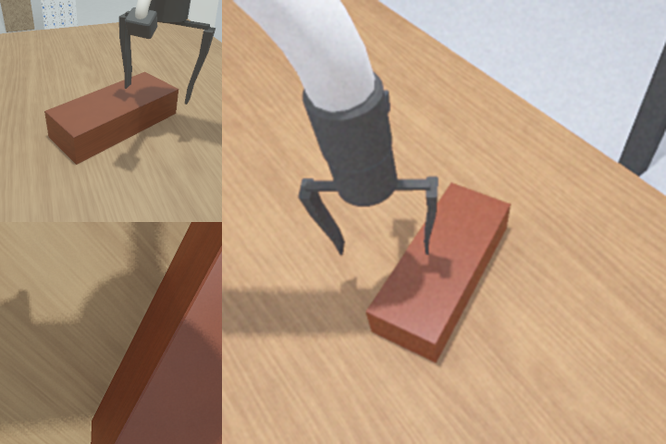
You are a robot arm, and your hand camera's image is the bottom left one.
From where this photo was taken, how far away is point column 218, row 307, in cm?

That's 16.5 cm.

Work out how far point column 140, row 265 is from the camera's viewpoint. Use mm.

Estimated at 214 mm.

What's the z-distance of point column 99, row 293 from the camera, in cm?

It's about 22.0 cm away.

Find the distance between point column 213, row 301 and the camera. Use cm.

Estimated at 16.4 cm.

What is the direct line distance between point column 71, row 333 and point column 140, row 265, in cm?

They're about 5.0 cm apart.

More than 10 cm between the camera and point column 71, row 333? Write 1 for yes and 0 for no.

1

